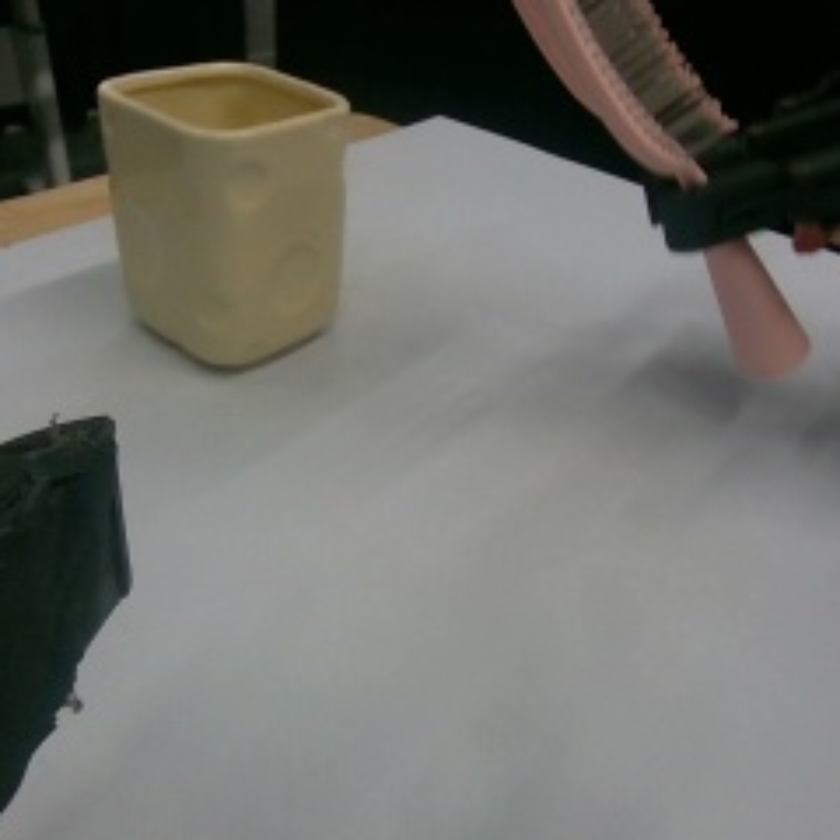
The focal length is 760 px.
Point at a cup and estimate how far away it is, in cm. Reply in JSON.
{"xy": [222, 260], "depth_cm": 30.4}
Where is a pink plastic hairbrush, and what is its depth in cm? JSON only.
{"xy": [610, 50], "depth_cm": 24.6}
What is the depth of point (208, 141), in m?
0.274
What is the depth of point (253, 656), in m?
0.236
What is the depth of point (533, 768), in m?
0.218
